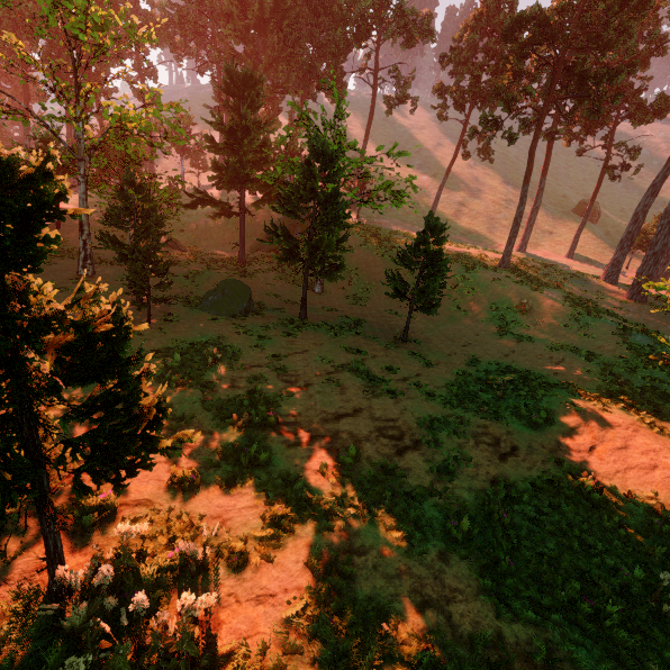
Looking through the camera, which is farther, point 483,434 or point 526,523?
point 483,434

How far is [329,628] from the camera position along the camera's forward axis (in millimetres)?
5258

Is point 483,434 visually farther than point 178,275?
No

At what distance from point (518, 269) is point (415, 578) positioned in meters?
26.8

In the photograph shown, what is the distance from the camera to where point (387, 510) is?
7659 mm

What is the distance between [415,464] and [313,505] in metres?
3.05

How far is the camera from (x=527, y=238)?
37.8 m

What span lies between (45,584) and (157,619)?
253 cm

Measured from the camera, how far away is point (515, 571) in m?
6.66

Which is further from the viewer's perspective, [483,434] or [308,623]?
[483,434]

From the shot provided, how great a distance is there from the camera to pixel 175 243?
30.1 metres

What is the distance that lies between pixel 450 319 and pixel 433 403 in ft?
37.3

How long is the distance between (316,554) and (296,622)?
1113mm

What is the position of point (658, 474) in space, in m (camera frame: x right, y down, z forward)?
(8.46, 3.66, 9.46)

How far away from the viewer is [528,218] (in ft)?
122

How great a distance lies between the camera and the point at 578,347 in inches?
705

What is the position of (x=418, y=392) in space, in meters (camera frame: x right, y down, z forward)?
(3.06, 2.11, 13.17)

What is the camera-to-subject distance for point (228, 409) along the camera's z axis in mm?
10444

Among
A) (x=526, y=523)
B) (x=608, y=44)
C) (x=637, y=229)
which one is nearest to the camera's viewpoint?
(x=526, y=523)

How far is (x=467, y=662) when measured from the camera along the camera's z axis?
5.20 metres

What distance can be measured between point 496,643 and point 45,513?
6.77m

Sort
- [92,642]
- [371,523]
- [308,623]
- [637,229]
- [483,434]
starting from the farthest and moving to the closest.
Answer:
[637,229], [483,434], [371,523], [308,623], [92,642]

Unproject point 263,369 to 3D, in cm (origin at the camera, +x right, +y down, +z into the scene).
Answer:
(-263, 125, 1328)
